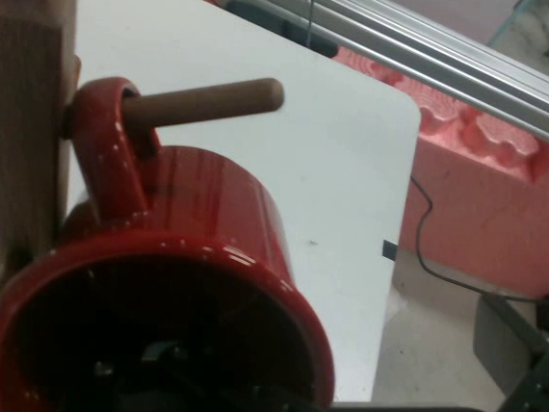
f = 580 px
The actual length of the round wooden peg is close to 4 centimetres.
The camera depth at the upright post is 15 centimetres.
The distance of the upright post located at (x=13, y=115) from the round wooden peg located at (x=200, y=103) is about 5 centimetres.
